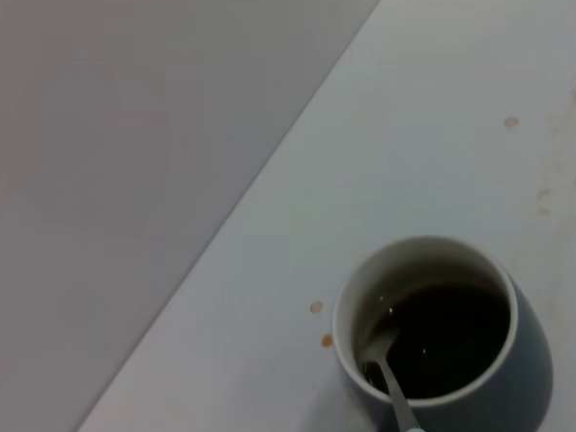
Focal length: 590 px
1. How far does the point at (154,343) lie from the point of view of this shot?
around 0.430 m
2. I'd like to know the distance between the point at (103,396) and the point at (491,37).
around 0.393 m
3. Under 0.7 m from the camera, the point at (451,50)?
yes
4. how about the point at (142,284), is it farther than 0.18 m from the camera
yes
5. depth check: the point at (33,72) vs the point at (491,37), which is farther
the point at (491,37)
6. How far into the scene is the point at (103,396), counting from the camera?
around 0.422 m
